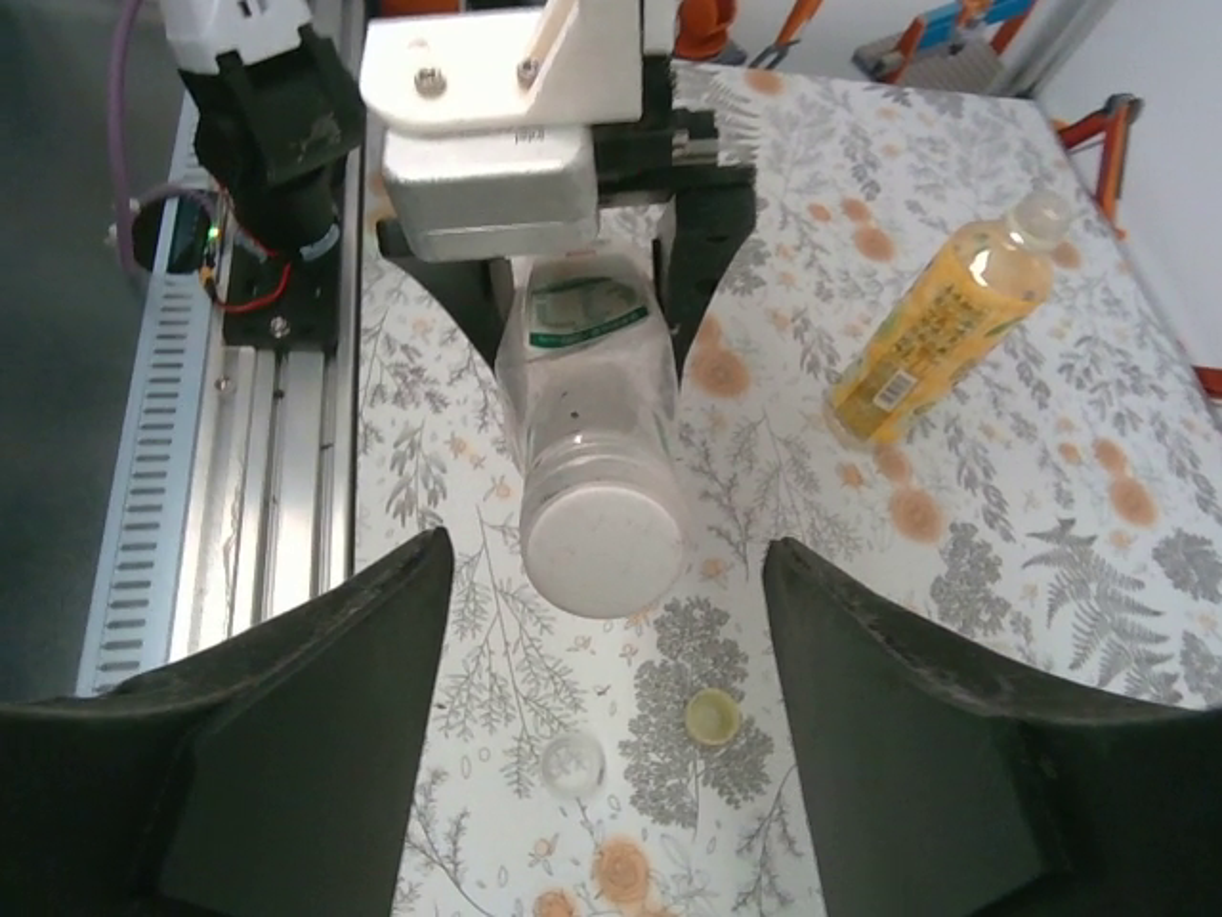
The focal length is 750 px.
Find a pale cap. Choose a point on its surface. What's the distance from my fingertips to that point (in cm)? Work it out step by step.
Where the fingertips would meet: at (605, 552), depth ≈ 14.9 cm
Pale cap: at (569, 767), depth ≈ 40.7 cm
Forward = object depth - fingertip depth = 40.7 - 14.9 = 25.8 cm
Right of the fingertips ≈ -2.3 cm
Down from the fingertips ≈ 15.0 cm
Distance = sqrt(forward^2 + right^2 + down^2) = sqrt(25.8^2 + (-2.3)^2 + 15.0^2) = 29.9 cm
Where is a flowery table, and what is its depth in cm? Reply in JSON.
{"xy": [1070, 633], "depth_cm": 51.3}
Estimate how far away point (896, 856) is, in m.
0.082
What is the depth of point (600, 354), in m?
0.228
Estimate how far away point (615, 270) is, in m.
0.270
